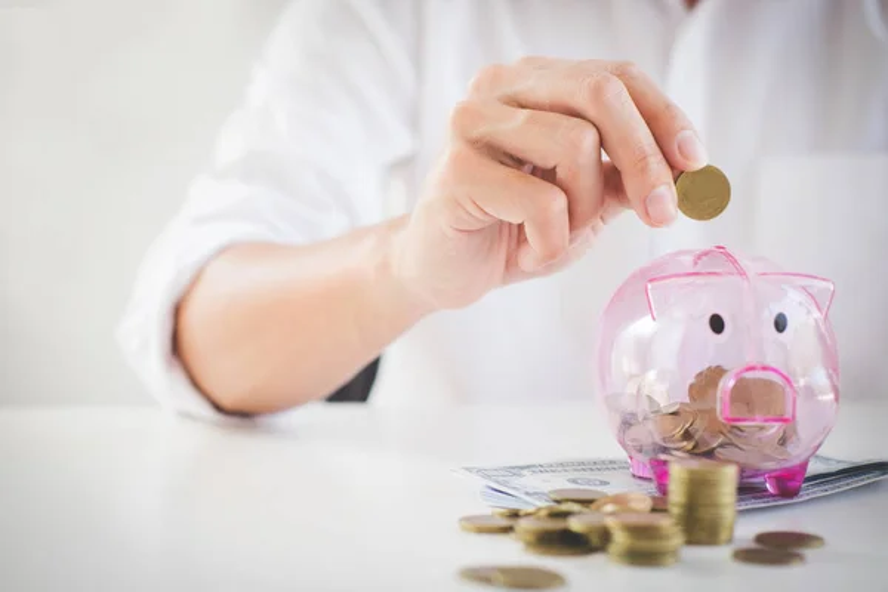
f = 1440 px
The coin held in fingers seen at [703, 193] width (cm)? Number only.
2.2
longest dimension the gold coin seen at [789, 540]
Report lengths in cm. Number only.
2.4
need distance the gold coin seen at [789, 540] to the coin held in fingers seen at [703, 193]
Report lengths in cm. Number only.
15.2
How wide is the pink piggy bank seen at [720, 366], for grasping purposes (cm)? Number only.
9.6
